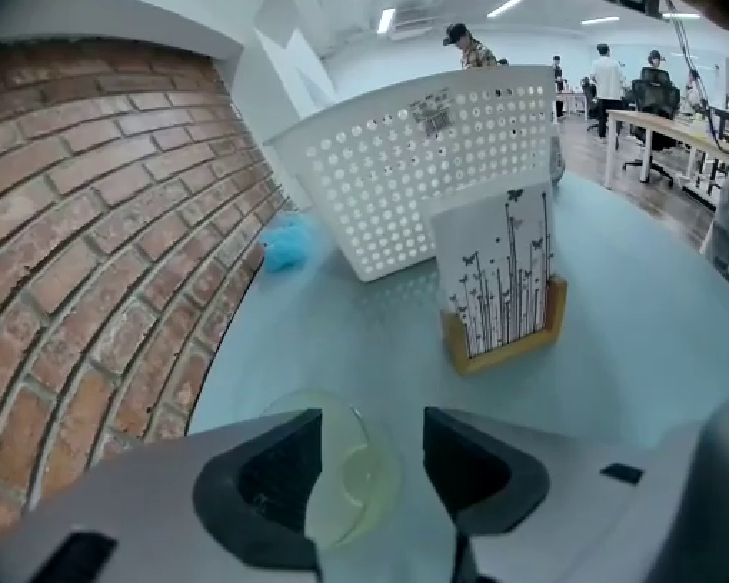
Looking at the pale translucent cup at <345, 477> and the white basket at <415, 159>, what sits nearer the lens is the pale translucent cup.
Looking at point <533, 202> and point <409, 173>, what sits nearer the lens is point <533, 202>.
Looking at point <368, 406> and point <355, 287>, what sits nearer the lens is point <368, 406>.
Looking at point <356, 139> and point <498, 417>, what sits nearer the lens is point <498, 417>.
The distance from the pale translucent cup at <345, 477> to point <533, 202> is 248 mm.
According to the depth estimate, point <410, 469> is 132 mm from the camera.
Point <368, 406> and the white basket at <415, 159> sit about 251 mm from each other.
